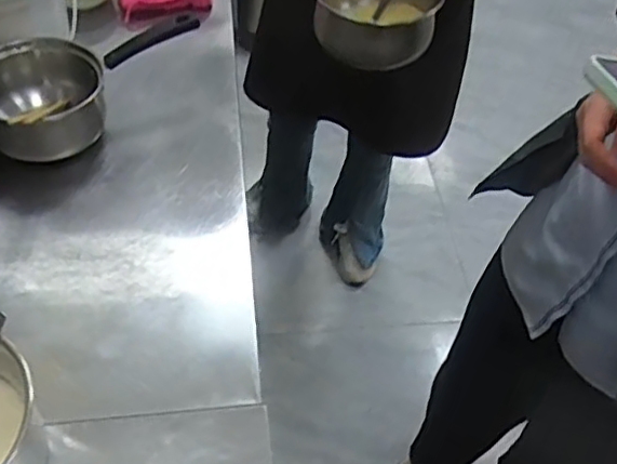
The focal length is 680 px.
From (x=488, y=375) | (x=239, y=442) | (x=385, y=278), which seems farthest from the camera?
(x=385, y=278)

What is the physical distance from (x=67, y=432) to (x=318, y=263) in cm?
118.0

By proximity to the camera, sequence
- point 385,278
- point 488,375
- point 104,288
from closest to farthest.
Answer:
1. point 104,288
2. point 488,375
3. point 385,278

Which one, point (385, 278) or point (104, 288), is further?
point (385, 278)

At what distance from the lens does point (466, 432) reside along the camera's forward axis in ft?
4.300

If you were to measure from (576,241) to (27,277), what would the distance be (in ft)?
2.107

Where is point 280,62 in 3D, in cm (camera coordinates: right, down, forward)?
(-5.5, -33.2, 133.0)

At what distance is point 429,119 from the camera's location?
133.9cm

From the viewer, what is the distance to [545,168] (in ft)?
2.978

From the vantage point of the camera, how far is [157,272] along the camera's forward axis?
0.816 meters

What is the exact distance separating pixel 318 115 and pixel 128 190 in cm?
61.5

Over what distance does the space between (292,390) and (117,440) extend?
0.948 m

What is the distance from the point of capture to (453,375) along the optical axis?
4.138 feet

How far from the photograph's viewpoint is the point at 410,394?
1654mm

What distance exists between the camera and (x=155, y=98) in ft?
3.424

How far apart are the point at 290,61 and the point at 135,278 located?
660 millimetres

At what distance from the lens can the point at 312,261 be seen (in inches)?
72.54

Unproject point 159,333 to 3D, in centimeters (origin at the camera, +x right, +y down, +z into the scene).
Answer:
(-16.7, 11.4, 76.3)

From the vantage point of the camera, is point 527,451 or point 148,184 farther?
point 527,451

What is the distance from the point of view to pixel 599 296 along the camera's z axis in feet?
2.513

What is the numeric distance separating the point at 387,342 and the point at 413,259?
0.914 feet

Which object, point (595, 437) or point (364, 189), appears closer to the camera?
point (595, 437)

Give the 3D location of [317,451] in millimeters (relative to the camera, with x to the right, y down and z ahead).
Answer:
(19, 488, 1515)
